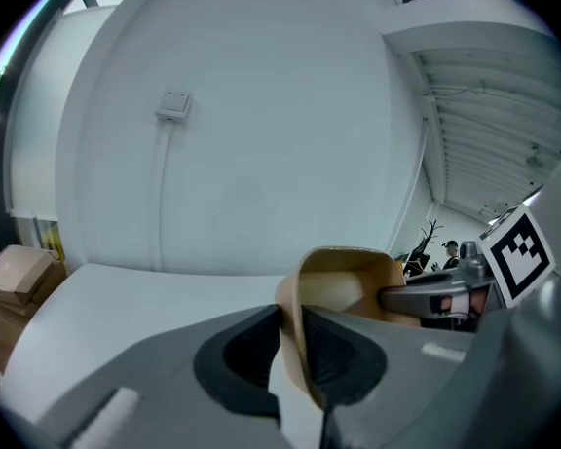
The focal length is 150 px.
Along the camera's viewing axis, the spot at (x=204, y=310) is 32.8 cm out.
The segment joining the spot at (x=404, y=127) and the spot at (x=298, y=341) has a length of 155.1 cm.
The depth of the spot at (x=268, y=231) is 58.8 cm.
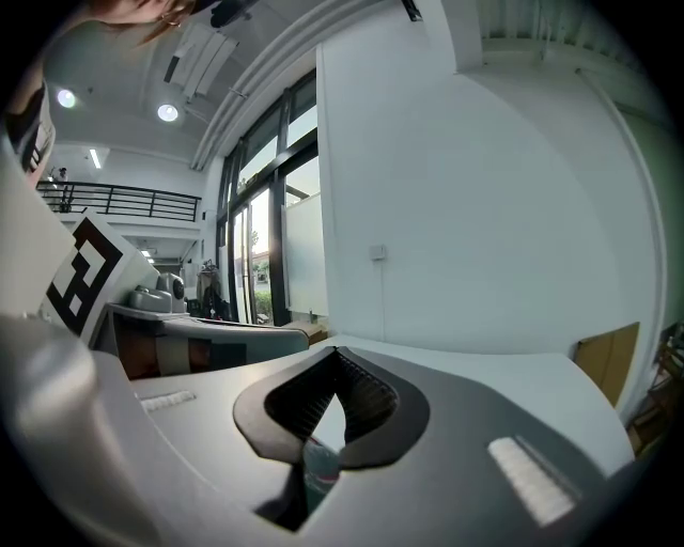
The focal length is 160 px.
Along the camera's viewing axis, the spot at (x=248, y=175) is 251.1 cm out.
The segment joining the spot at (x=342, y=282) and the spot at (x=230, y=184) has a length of 369.3 cm.
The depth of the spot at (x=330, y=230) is 104.8 cm.
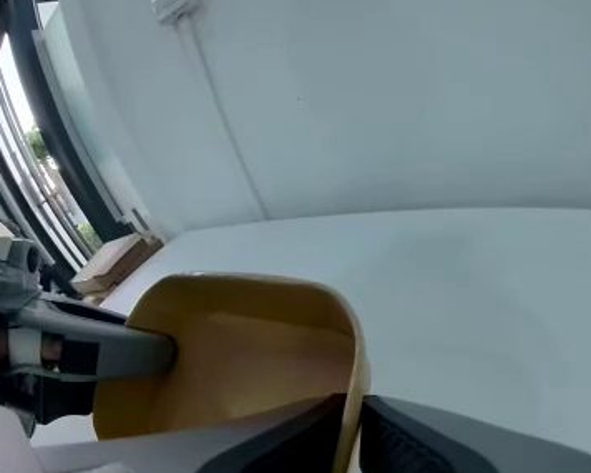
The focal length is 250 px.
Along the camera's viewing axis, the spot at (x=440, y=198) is 41.8 cm out.
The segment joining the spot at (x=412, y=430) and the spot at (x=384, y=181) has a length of 44.7 cm.
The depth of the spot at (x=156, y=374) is 16.4 cm.
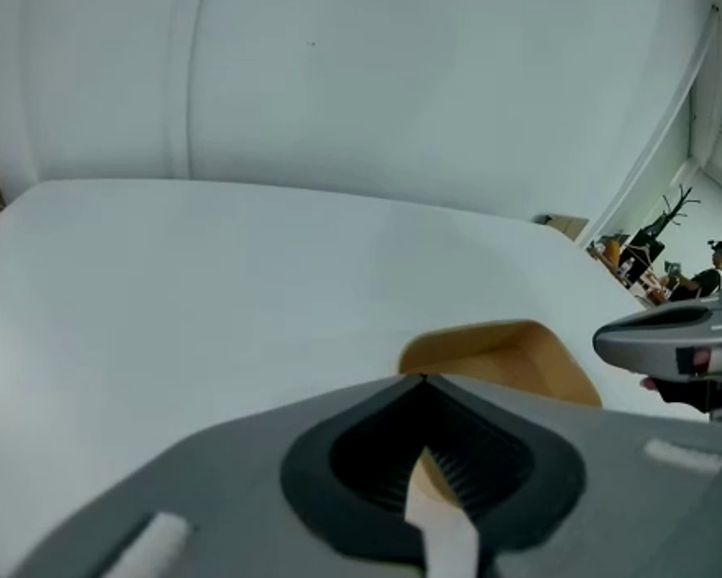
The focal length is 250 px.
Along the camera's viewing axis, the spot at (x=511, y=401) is 7.2 cm out.
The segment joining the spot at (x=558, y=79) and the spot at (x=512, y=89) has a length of 17.1 cm.
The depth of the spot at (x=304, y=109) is 32.9 cm.
